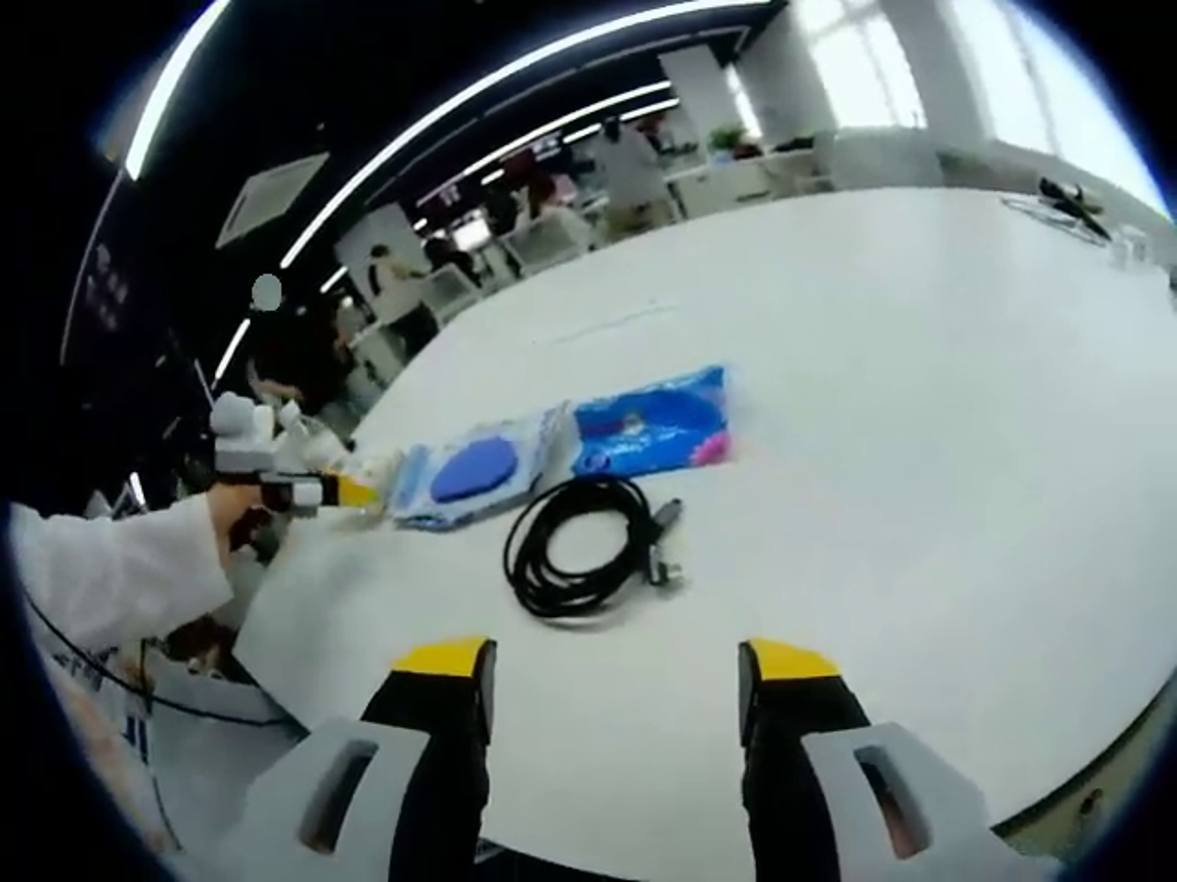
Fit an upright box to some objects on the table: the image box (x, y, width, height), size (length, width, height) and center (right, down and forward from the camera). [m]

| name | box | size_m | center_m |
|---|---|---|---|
| coiled black cable | [502, 476, 175, 143] | [0.108, 0.106, 0.019] | [-0.009, 0.066, 0.253] |

